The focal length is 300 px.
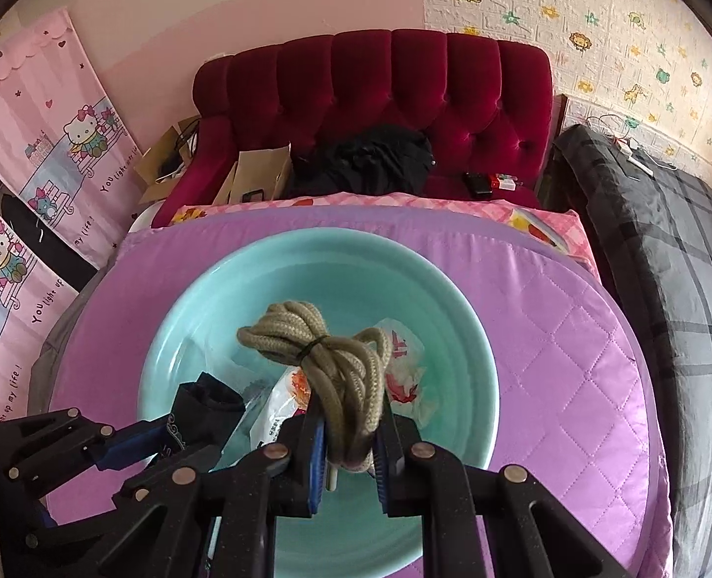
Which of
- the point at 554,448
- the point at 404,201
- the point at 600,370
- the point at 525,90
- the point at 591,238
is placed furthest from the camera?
the point at 591,238

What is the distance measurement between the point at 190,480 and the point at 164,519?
1.4cm

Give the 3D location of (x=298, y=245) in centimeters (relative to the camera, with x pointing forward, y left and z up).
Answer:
(25.5, 4.9, 3.7)

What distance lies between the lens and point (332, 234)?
0.25 metres

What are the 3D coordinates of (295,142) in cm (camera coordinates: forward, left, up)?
(93.9, 20.3, 50.2)

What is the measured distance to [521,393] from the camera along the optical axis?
238mm

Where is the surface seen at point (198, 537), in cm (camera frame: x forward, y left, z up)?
(4.8, 3.9, -6.0)

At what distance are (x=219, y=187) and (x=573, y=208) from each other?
1.26 metres

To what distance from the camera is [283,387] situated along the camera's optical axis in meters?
0.22

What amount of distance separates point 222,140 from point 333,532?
3.725 feet

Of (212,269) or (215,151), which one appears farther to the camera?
(215,151)

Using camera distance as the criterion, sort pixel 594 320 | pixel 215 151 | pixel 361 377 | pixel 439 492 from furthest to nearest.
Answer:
pixel 215 151 → pixel 594 320 → pixel 361 377 → pixel 439 492

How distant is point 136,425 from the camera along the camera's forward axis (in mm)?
110

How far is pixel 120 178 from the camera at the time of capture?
1.06 metres

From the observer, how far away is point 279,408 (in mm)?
216

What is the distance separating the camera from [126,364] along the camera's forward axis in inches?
12.04

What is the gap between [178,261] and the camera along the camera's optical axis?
38.2cm

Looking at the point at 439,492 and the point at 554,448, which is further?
the point at 554,448

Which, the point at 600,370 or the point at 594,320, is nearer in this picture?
the point at 600,370

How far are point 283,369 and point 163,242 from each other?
1.007 feet

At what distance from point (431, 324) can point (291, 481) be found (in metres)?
0.17

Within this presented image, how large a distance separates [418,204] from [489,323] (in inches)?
8.13

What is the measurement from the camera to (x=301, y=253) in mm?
259
